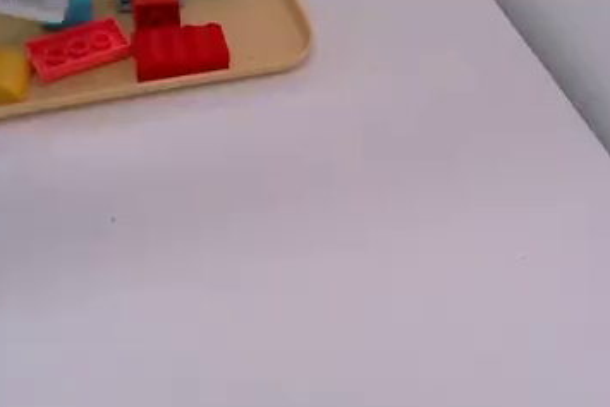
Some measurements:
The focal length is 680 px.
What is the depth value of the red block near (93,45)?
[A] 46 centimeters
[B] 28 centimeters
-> A
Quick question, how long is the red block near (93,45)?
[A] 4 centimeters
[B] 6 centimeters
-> B
